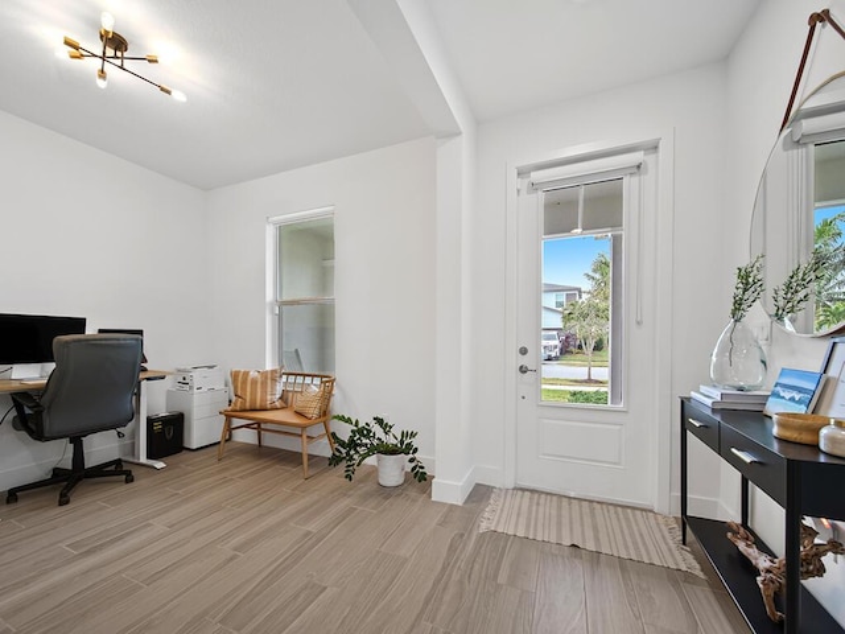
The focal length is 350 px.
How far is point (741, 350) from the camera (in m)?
1.578
